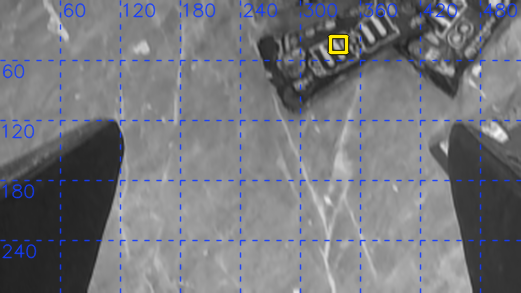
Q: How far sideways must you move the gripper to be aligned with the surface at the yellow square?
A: Just about 1.9 centimeters to the right.
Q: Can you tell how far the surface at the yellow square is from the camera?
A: Around 42.4 centimeters.
